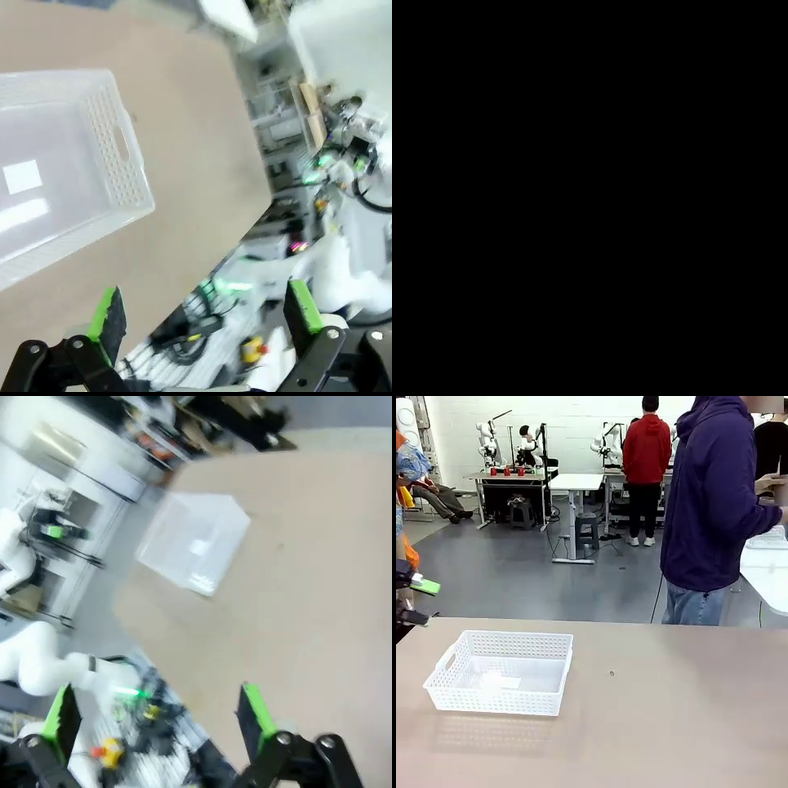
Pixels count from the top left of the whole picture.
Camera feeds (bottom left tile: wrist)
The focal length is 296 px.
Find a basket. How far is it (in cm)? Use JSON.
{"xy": [196, 541], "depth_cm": 72.9}
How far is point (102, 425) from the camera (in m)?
3.434
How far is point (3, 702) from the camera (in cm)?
432.5
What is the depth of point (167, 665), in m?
0.644
